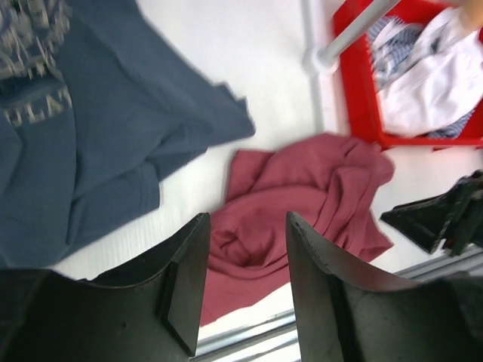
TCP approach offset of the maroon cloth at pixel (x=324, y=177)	216 mm
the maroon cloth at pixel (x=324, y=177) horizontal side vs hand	Right
